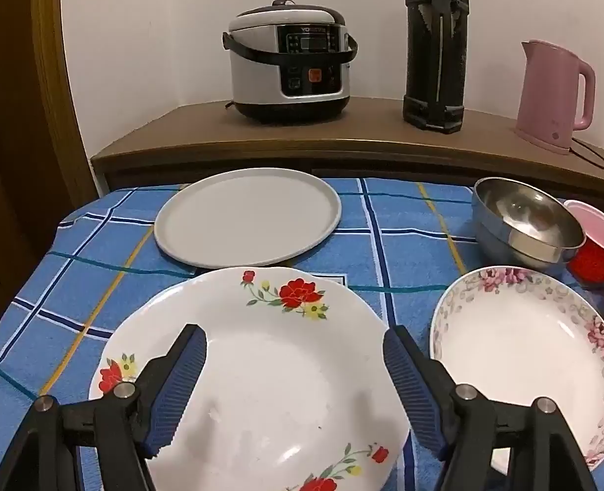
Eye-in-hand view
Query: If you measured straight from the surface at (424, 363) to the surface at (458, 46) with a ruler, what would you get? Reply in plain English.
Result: 51.0 centimetres
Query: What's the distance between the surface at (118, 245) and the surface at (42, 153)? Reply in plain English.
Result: About 25.7 centimetres, straight-line.
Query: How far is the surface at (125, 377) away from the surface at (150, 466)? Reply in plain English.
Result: Looks like 5.6 centimetres.
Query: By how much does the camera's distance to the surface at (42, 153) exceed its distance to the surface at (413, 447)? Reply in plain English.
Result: About 19.9 centimetres further away.
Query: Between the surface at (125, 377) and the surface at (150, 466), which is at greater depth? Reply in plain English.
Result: The surface at (125, 377), I'd say.
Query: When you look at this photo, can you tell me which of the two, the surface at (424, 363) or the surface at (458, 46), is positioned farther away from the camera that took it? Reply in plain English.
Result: the surface at (458, 46)
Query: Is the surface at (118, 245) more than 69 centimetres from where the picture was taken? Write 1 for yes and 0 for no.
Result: 0
